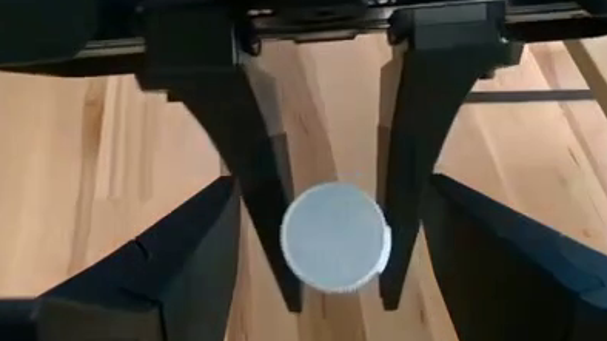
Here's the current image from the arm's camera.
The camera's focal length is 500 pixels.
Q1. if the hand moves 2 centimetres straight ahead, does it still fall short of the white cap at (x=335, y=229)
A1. Nope

